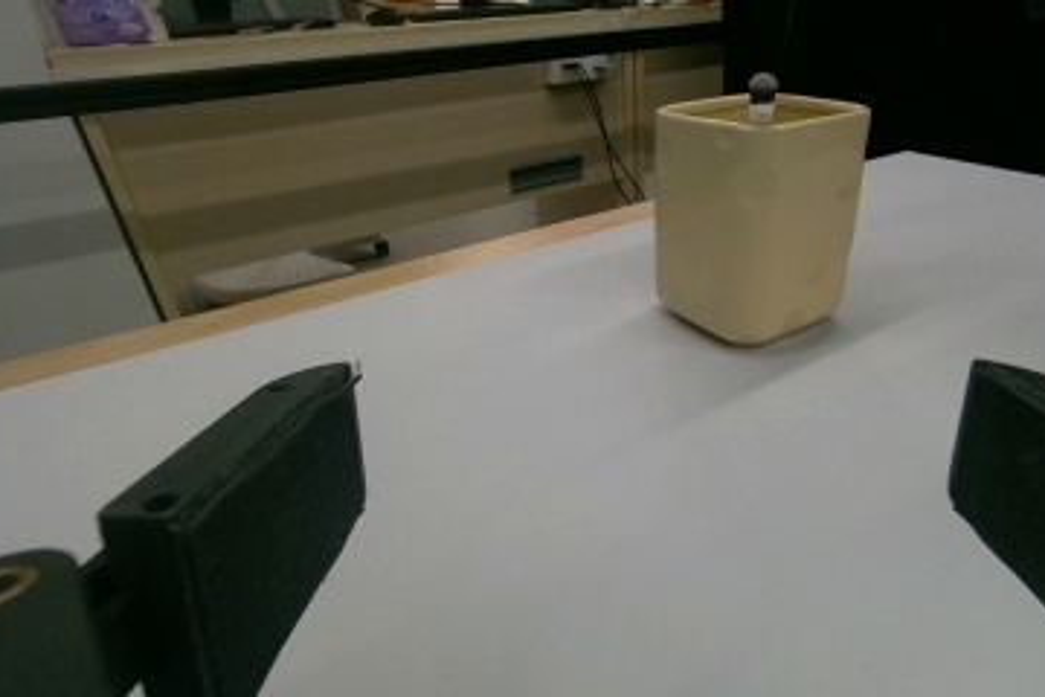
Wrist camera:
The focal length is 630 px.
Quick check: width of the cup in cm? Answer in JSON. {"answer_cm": 9.7}
